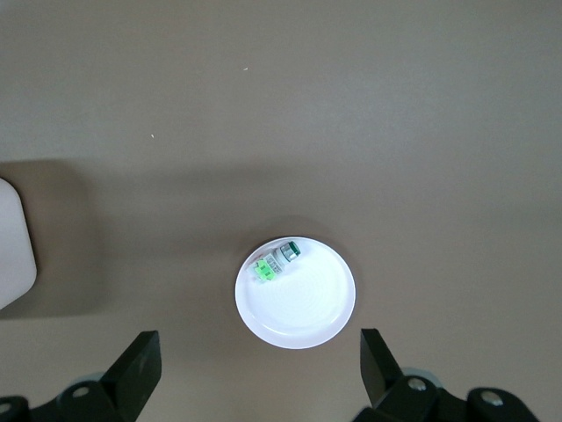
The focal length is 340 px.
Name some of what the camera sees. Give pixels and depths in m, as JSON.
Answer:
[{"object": "plate", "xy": [303, 308], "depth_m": 0.540}]

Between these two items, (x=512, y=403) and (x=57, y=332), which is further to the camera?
(x=57, y=332)

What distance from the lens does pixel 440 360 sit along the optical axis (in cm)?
55.0

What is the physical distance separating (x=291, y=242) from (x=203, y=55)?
0.29 meters

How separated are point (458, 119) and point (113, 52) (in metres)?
0.50

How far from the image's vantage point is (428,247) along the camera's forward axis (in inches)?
20.23

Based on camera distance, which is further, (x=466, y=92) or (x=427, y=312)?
(x=427, y=312)

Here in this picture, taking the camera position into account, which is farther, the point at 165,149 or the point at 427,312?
the point at 427,312

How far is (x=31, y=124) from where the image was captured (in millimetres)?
503

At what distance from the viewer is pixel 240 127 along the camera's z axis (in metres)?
0.49

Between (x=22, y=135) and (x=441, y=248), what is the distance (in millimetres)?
655

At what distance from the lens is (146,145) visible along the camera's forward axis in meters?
0.50

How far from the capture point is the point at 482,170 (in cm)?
48.8

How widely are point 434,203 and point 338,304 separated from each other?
0.21 meters

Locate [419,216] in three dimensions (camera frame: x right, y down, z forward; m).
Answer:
(0.203, 0.006, 0.505)

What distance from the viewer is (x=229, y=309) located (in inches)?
21.61

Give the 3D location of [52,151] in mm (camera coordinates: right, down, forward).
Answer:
(-350, -92, 510)

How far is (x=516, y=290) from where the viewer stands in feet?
1.71
